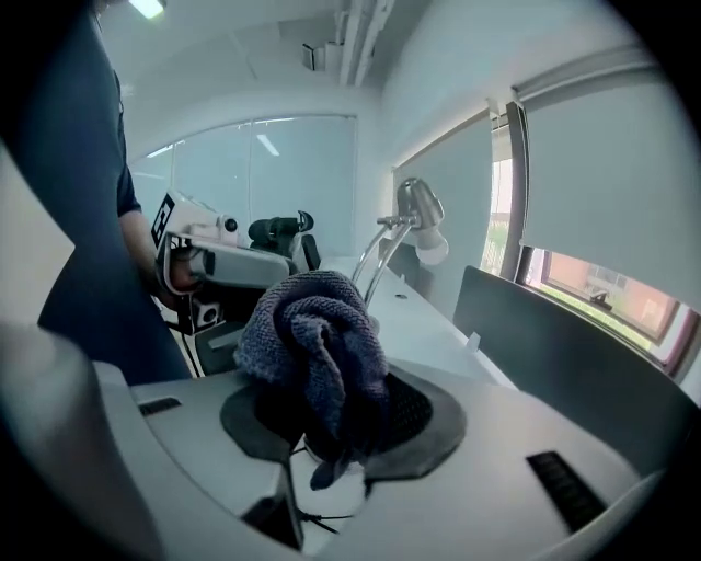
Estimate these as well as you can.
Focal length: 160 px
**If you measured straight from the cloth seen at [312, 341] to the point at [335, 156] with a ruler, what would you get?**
approx. 1919 millimetres

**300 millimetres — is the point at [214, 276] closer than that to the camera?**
yes

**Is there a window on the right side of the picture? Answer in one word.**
Yes

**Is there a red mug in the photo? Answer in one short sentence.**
No, there is no red mug in view.

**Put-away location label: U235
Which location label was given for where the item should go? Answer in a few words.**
Location U235

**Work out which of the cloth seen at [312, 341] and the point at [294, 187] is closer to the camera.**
the cloth seen at [312, 341]

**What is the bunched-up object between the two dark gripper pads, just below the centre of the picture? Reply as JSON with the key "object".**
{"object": "cloth"}

